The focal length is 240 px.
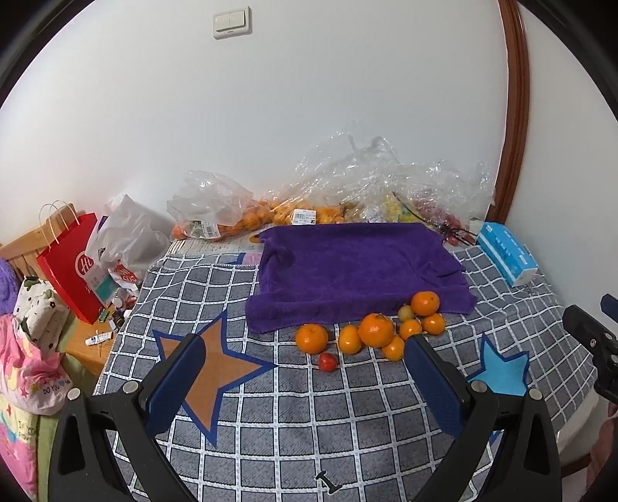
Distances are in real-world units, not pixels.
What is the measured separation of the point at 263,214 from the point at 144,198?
361mm

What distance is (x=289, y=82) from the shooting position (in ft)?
1.328

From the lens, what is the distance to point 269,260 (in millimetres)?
388

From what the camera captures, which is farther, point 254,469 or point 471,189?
point 471,189

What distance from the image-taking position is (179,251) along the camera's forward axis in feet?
1.568

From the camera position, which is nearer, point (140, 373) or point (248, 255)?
point (140, 373)

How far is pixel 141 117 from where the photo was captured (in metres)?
0.396

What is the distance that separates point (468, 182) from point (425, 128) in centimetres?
18.3

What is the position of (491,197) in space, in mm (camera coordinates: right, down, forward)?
(508, -193, 480)

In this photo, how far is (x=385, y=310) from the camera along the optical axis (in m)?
0.332

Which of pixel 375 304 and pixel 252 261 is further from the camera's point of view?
pixel 252 261

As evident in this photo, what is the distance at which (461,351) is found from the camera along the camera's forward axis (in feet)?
0.906

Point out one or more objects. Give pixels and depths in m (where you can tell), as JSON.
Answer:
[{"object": "red paper bag", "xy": [73, 267]}, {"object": "small red fruit", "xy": [327, 362], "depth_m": 0.269}, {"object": "small yellow-green fruit", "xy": [406, 313], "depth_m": 0.319}, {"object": "grid-patterned cloth", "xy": [270, 425], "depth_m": 0.216}, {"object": "blue tissue box", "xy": [506, 253], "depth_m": 0.370}, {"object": "purple towel", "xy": [355, 270], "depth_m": 0.416}]

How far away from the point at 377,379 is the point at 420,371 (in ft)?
0.649

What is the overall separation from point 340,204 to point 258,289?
290 mm

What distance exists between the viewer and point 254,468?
0.584 feet

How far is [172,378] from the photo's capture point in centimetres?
7.2

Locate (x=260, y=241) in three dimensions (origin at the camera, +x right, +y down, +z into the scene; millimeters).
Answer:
(-95, -56, 493)
